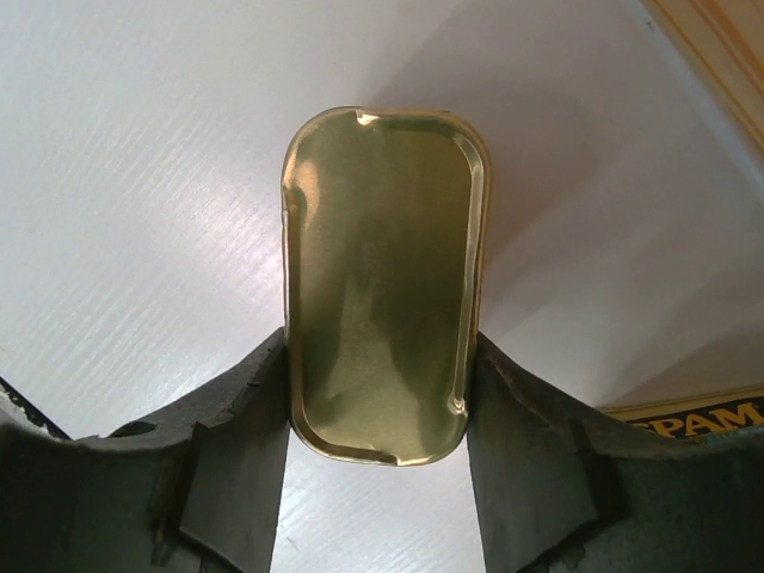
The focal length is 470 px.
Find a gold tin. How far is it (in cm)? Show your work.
Location: (386, 185)
Edges: (361, 460), (392, 110)
Apparent size = √((392 − 361)² + (460 − 110)²) = 351 px
Real size ≈ 9.2 cm
Depth = focal length × real size ÷ apparent size = 470 × 9.2 ÷ 351 = 12.3 cm
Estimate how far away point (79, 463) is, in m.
0.043
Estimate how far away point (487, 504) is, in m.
0.114
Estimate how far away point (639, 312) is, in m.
0.158
